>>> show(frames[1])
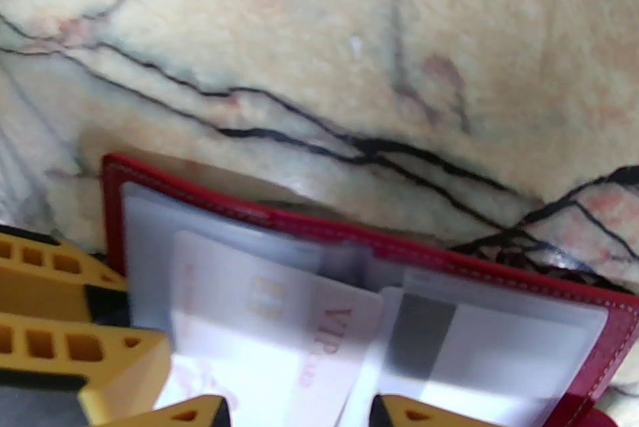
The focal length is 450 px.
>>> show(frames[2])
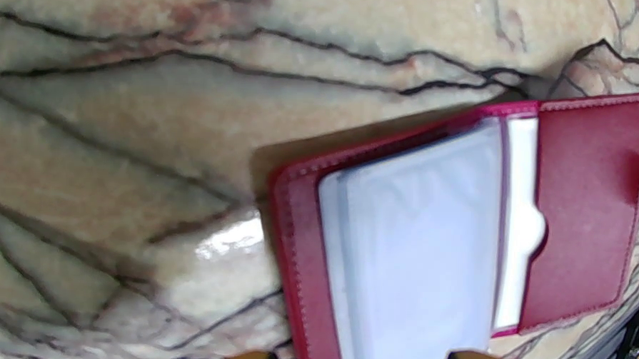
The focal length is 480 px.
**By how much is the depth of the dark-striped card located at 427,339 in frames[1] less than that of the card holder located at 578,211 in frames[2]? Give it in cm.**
7.8

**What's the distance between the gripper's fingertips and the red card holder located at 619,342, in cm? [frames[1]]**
7.7

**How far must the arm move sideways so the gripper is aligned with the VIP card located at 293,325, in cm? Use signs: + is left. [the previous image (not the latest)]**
0.5

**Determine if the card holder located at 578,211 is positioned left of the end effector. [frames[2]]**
no

